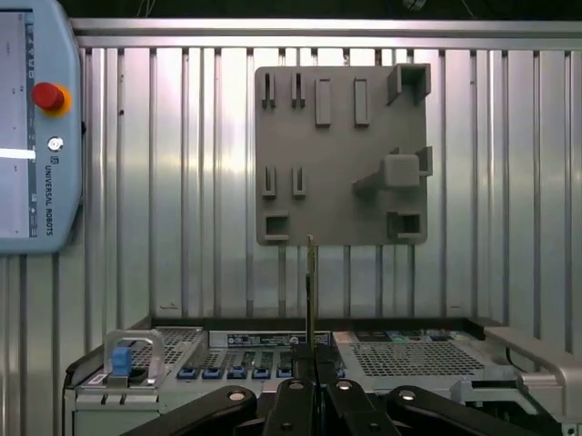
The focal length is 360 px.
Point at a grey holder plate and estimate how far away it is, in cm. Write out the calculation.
Location: (344, 158)
Edges: (343, 67), (343, 244)
Apparent size = 244 − 67 = 177 px
True size ≈ 21.5 cm
Depth = focal length × true size / apparent size = 360 × 21.5 / 177 = 43.7 cm
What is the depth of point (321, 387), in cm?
12.0
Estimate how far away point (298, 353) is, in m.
0.152
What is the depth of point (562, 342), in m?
0.443
